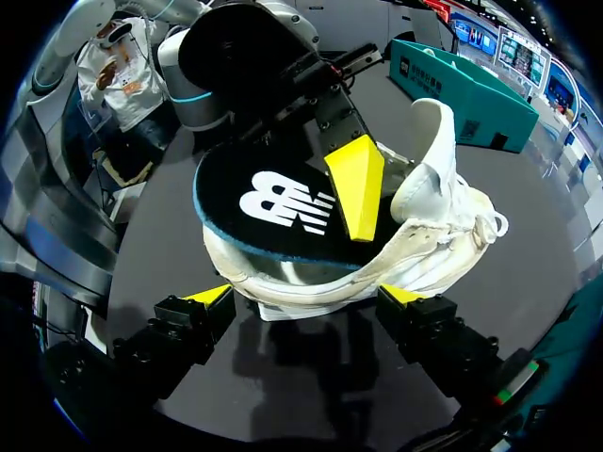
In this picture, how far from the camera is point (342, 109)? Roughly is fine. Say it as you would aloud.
Nine centimetres
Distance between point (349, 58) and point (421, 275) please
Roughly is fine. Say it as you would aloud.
Fifteen centimetres
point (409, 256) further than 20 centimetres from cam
No
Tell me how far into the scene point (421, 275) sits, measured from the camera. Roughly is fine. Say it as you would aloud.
Thirteen centimetres
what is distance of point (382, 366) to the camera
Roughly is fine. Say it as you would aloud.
Fourteen centimetres
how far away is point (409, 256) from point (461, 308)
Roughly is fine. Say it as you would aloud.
Fourteen centimetres
